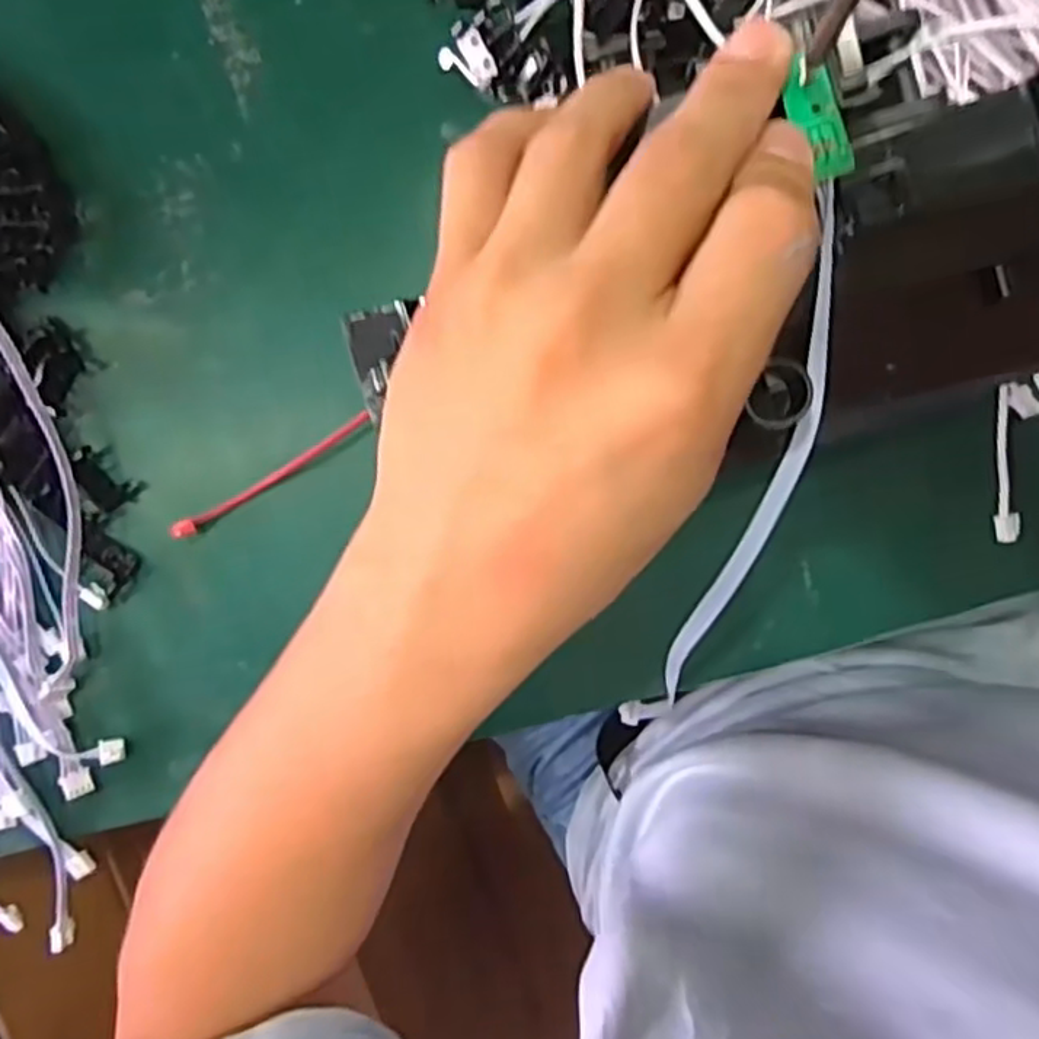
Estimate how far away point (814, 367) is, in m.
0.228
